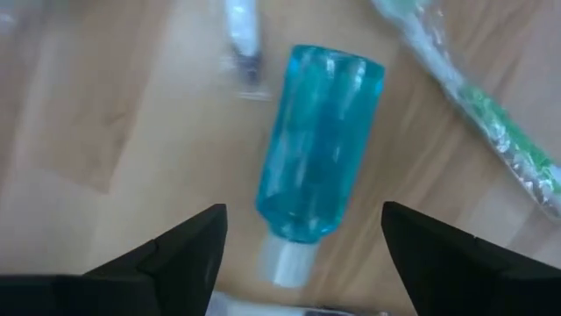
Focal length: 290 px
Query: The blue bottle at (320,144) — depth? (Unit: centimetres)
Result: 9.9 centimetres
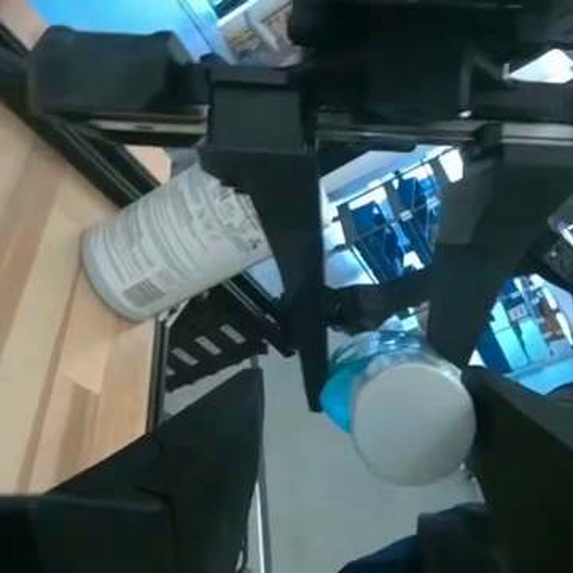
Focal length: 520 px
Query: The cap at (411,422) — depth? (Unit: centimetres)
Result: 9.5 centimetres
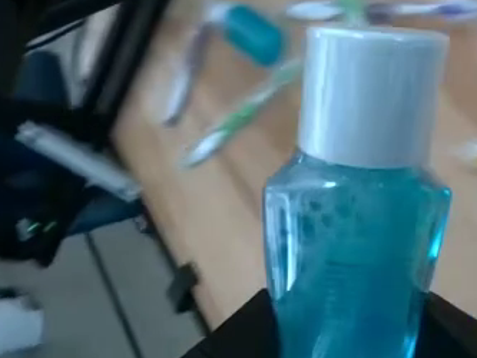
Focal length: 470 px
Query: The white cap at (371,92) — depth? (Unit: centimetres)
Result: 7.4 centimetres
